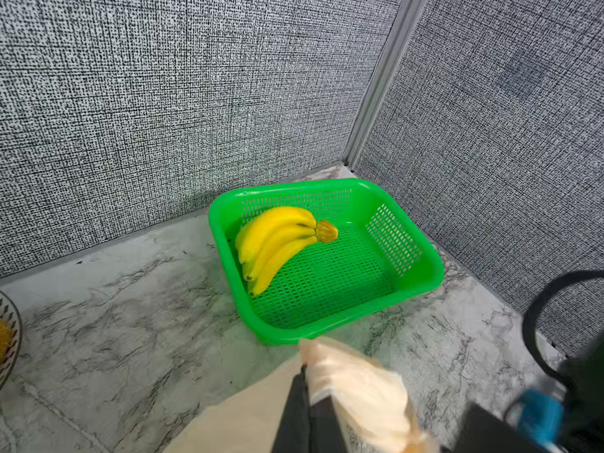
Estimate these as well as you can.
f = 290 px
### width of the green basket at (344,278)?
25.0cm

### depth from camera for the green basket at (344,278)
54.6cm

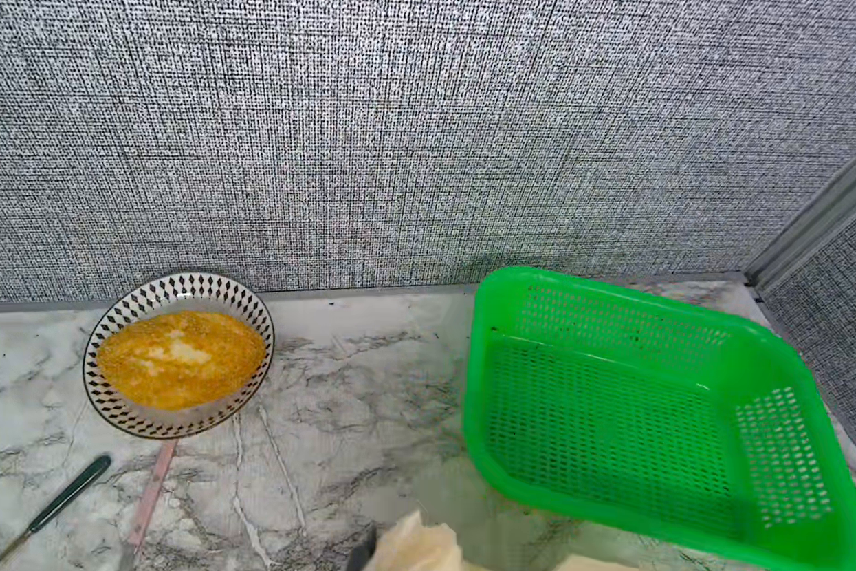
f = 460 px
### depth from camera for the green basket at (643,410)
56.1cm

